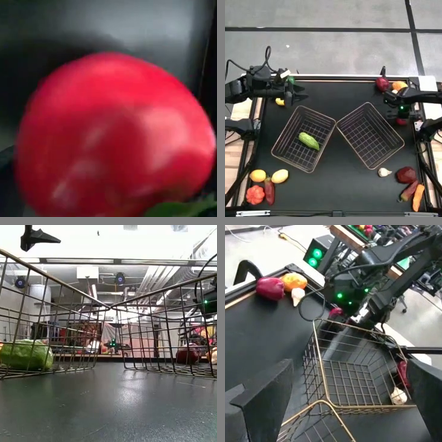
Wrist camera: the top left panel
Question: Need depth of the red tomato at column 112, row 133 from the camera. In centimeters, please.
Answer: 6.2 centimeters

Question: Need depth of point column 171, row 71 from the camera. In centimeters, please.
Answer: 11.3 centimeters

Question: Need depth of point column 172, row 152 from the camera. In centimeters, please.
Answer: 6.5 centimeters

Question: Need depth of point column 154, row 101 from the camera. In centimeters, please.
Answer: 6.5 centimeters

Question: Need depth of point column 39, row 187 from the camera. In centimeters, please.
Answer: 6.2 centimeters

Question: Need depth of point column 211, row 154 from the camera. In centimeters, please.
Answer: 7.4 centimeters

